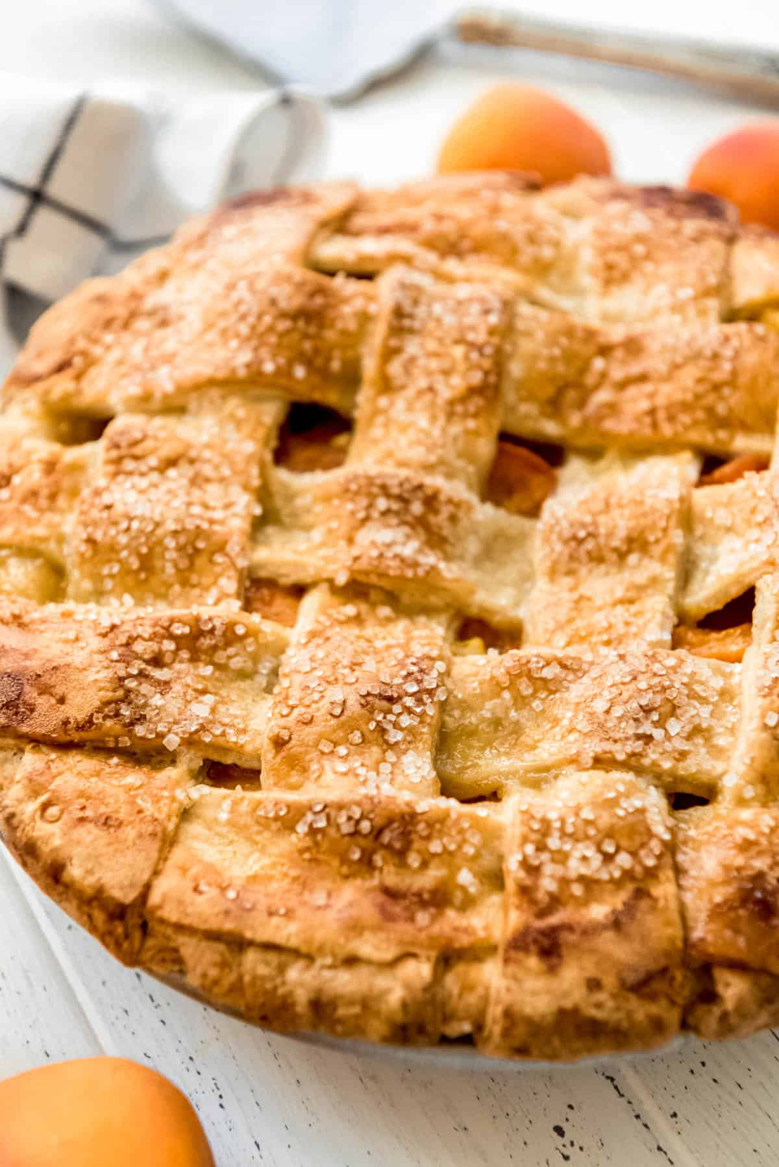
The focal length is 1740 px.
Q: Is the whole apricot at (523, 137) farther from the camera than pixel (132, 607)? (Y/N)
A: Y.
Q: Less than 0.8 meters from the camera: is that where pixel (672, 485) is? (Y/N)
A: Y.
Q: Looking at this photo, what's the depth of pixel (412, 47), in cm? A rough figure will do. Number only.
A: 65
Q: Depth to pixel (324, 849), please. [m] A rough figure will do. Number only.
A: 0.37
